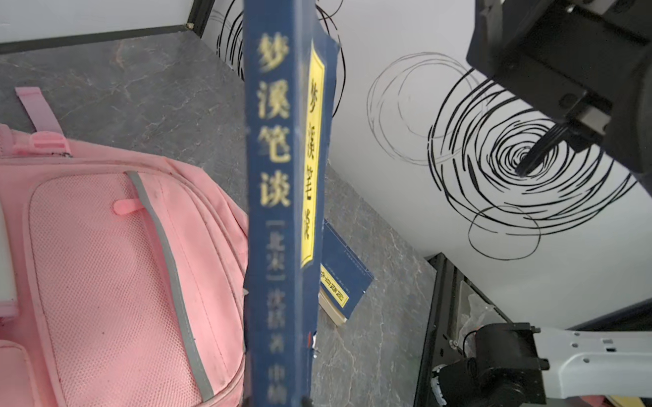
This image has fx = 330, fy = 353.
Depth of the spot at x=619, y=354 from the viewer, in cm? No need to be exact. 39cm
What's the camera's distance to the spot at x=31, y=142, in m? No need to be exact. 0.29m
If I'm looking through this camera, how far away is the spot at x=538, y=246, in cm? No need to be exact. 70cm
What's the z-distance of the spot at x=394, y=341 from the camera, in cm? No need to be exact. 53cm
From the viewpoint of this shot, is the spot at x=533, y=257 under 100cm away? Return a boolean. true
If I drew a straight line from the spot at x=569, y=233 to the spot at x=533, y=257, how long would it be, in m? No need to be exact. 0.07m
